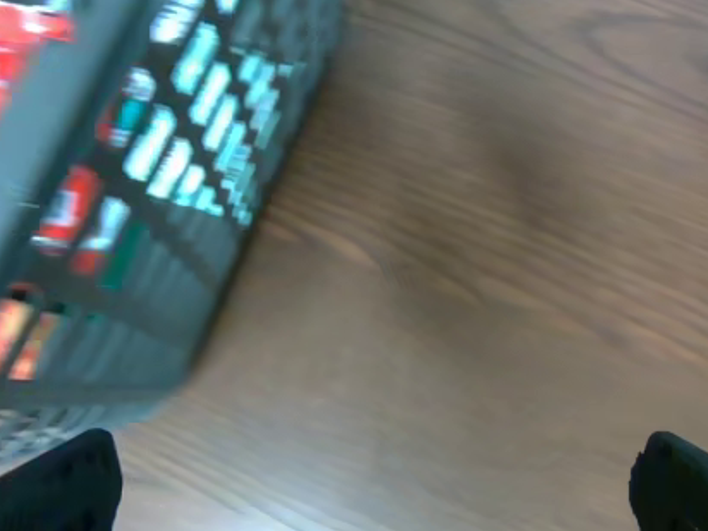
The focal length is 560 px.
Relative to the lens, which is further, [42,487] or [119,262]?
[119,262]

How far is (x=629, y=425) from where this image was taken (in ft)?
1.18

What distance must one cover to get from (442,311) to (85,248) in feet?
0.79

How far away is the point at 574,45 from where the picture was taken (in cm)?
44.2

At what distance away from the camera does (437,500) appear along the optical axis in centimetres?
35.2

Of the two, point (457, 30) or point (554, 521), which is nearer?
point (554, 521)

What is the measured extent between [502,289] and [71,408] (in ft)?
0.89

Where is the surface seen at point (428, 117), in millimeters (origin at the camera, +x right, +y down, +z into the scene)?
(58, -114, 429)

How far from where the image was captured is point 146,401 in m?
0.34

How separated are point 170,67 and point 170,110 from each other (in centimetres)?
1.9

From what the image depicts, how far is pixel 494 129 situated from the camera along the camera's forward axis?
42.4cm

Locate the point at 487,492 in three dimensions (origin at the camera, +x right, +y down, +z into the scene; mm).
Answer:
(85, 145, 353)

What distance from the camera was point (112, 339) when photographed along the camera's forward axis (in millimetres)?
267

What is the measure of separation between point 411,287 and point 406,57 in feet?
0.62

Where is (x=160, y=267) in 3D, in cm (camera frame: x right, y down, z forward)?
(-9.7, 0.1, 28.6)

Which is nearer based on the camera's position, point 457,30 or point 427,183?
point 427,183

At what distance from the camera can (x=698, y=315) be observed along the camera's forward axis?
37.8cm

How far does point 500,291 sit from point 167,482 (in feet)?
0.84

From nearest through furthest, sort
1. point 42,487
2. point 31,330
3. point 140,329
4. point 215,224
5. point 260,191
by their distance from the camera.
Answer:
point 42,487
point 31,330
point 140,329
point 215,224
point 260,191

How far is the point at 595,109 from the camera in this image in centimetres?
42.6

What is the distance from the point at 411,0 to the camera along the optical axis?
0.46 metres

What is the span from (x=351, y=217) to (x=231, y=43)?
6.80 inches

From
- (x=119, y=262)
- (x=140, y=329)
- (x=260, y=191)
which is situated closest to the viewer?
(x=119, y=262)
